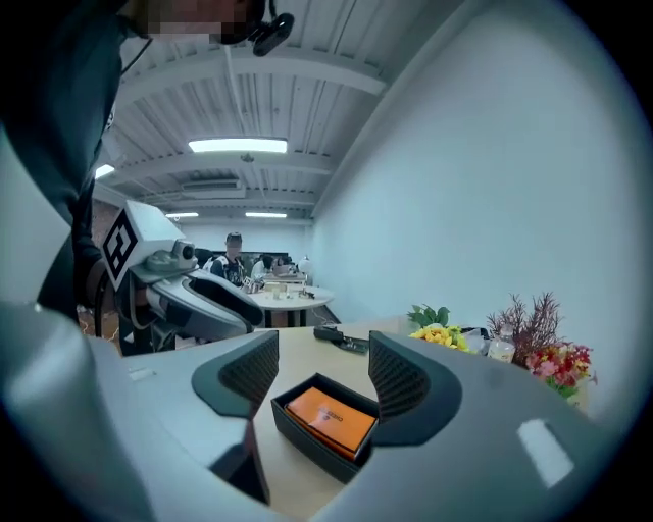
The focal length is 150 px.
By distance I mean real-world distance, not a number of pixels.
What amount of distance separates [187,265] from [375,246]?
1.58 m

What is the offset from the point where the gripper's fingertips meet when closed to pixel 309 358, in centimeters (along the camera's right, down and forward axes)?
(-5.5, 32.6, 40.9)

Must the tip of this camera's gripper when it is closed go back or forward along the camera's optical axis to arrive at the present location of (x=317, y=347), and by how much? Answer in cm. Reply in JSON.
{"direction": "forward", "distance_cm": 49.2}

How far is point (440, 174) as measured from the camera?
77.3 centimetres

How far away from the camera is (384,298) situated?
1.40 metres

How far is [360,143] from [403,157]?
0.96m

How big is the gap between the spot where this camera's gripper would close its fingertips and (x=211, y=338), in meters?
0.08

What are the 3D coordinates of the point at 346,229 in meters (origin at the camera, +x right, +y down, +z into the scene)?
(0.312, -0.429, 2.339)

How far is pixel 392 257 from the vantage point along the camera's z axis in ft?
4.30

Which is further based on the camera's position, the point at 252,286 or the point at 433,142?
the point at 252,286

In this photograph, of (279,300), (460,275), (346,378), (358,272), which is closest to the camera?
(346,378)

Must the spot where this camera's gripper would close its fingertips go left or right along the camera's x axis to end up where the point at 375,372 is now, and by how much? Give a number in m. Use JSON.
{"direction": "right", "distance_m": 0.037}

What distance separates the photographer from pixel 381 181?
1432 millimetres

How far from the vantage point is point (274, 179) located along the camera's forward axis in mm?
3587

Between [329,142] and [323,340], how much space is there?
9.283 feet

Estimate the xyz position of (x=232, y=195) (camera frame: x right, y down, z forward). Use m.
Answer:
(-2.537, -1.685, 3.609)

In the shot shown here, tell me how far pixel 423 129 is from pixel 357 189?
1200 millimetres

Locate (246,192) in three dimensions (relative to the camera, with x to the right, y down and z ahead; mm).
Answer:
(-2312, -1900, 3974)

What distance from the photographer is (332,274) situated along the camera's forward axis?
2.98 m

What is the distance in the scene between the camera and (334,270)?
286.9cm

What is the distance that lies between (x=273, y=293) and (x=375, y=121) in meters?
2.11

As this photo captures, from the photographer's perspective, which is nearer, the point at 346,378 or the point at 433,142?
the point at 346,378

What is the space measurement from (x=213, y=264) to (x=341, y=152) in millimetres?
2468

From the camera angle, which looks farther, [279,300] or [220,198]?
[220,198]

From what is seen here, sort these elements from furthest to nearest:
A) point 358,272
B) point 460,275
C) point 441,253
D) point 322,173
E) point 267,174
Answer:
point 267,174
point 322,173
point 358,272
point 441,253
point 460,275

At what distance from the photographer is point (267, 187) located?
3.94m

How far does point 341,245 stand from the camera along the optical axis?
2.53 meters
